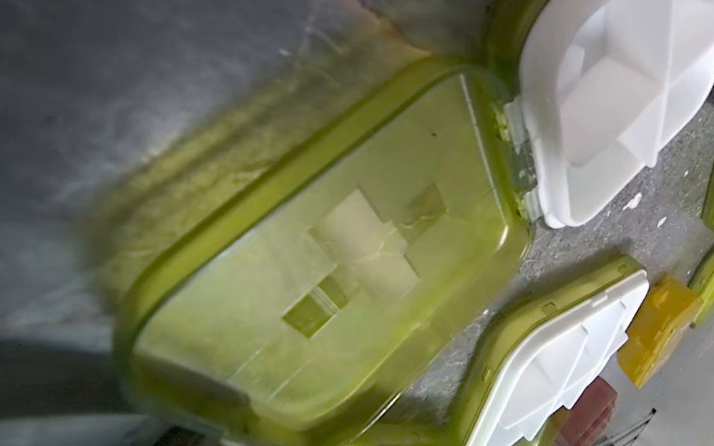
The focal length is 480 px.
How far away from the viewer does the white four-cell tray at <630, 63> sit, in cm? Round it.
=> about 9 cm
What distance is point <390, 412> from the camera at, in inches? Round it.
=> about 6 in
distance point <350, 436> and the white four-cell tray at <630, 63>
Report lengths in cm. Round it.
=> about 11 cm
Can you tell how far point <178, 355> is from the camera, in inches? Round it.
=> about 3 in
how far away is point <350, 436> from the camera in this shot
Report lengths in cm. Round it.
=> about 13 cm
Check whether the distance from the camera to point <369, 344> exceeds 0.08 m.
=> yes
